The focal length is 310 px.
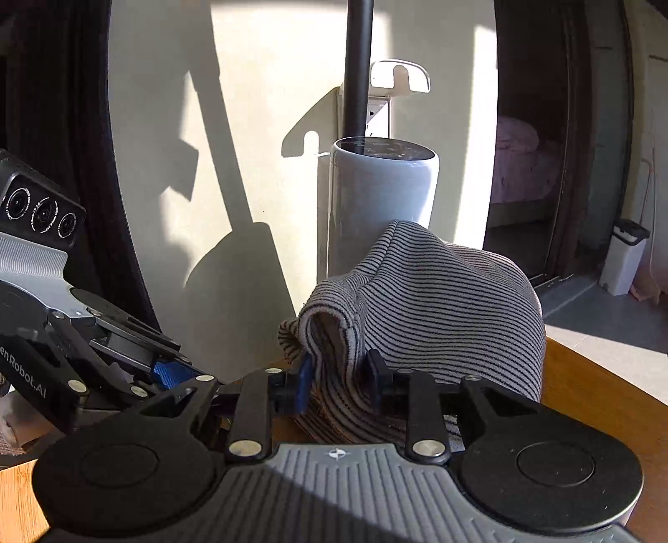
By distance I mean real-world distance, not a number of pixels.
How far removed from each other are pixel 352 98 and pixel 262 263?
31.2cm

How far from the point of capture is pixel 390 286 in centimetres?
18.2

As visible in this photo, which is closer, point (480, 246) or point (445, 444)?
point (445, 444)

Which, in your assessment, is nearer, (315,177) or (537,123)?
(315,177)

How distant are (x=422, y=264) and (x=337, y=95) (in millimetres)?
379

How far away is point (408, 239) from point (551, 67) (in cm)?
154.4

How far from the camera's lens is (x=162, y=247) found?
42.3 centimetres

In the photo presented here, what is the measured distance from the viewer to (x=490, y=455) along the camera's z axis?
0.05 m

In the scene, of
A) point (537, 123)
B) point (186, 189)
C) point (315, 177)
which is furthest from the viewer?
point (537, 123)

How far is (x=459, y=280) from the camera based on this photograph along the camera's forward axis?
0.18 meters

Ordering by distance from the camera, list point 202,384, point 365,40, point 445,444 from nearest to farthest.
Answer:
point 445,444 < point 202,384 < point 365,40

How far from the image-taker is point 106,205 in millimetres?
354

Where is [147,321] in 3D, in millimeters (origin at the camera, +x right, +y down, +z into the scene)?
(-323, 63, 450)

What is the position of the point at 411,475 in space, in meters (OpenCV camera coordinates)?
(0.014, 0.036, 0.050)

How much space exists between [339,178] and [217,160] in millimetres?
239

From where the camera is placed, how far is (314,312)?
0.13 m

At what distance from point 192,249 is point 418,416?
46.2 centimetres

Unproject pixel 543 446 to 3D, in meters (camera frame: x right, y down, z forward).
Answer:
(0.044, 0.035, 0.049)

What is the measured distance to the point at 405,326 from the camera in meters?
0.16

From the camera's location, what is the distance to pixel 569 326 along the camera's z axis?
1004mm

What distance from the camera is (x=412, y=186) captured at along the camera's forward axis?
0.26 meters

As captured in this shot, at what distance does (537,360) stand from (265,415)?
14.0 cm

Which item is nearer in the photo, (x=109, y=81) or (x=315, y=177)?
(x=109, y=81)
